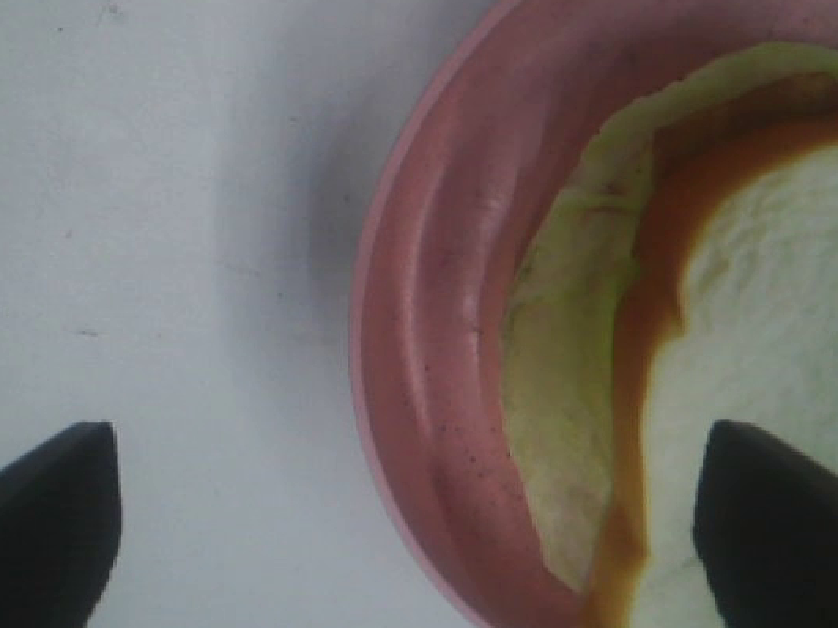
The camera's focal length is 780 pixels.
**Would the sandwich at [791, 290] sit on the right once the photo is rotated through 180 degrees?**
no

**Which way should the gripper move sideways to back away from the sandwich at [791, 290], right or left, from the camera's view?**
left

